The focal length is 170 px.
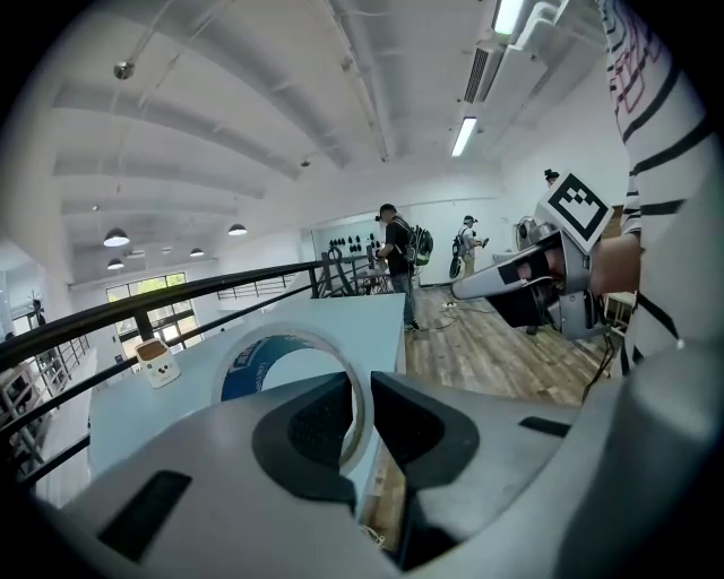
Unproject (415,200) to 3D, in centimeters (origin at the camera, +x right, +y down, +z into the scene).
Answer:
(141.5, -231.1, 405.3)

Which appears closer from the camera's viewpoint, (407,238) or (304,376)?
(304,376)

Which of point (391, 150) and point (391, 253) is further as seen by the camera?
point (391, 150)

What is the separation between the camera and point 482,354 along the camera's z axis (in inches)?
55.51

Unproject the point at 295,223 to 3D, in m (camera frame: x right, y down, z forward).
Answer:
(-2.069, -2.097, 5.036)

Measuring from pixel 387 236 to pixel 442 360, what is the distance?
56.38 inches

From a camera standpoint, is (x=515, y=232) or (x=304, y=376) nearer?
(x=304, y=376)

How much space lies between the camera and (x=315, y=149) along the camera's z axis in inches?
132.02

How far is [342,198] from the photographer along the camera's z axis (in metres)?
4.515

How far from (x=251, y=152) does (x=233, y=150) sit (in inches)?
17.97

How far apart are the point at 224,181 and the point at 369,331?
215.31 inches

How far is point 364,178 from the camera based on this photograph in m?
4.211

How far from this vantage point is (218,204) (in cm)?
409.3

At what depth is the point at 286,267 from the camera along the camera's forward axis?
1.324 m

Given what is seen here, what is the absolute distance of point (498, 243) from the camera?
12.157ft

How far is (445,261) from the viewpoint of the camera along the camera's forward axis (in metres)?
4.251

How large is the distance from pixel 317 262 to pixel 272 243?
181.31 inches
